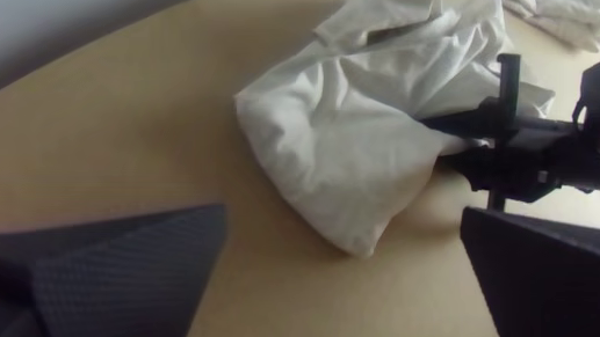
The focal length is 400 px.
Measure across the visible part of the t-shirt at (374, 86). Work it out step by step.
Actual size: about 17.7 cm
Opposite edges: (315, 36), (450, 152)
Size in pixels = sqrt((450 - 315)^2 + (152 - 36)^2) = 178 px
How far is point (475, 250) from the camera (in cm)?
9.8
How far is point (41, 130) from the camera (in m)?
0.28
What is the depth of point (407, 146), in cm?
35.6
